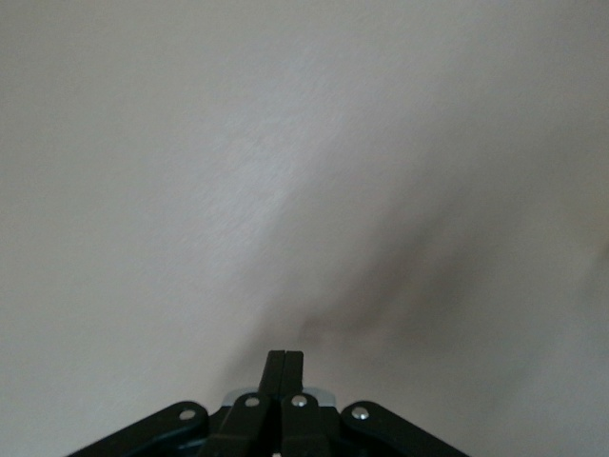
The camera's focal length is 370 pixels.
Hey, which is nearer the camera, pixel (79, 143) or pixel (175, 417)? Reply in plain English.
Pixel (175, 417) is the nearer one.
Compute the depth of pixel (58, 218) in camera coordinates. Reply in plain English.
The depth is 7.7 inches.
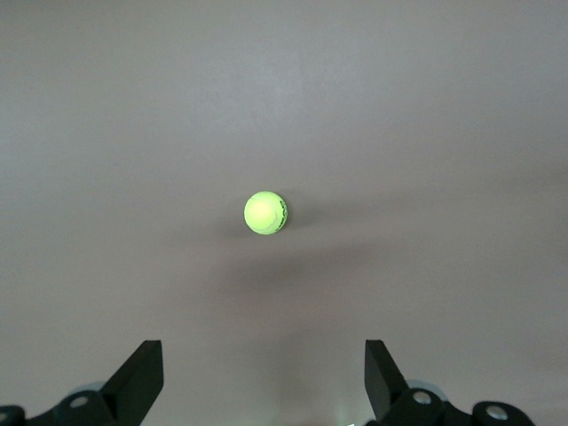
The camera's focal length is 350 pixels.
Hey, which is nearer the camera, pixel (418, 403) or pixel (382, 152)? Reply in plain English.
Pixel (418, 403) is the nearer one.
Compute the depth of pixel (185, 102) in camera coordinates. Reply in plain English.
The depth is 19.2 inches.
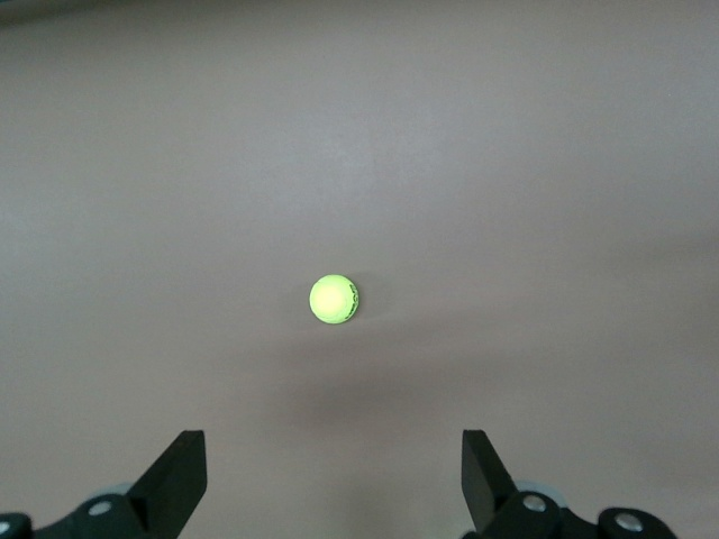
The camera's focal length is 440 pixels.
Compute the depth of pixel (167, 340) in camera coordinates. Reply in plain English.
The depth is 24.7 inches.
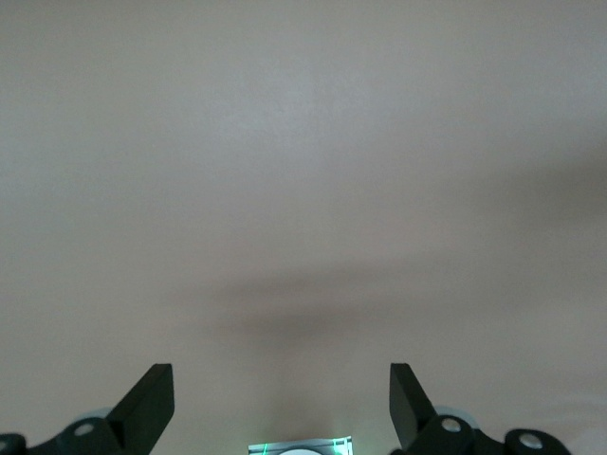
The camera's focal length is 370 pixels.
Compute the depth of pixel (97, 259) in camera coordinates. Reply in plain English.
The depth is 22.6 inches.
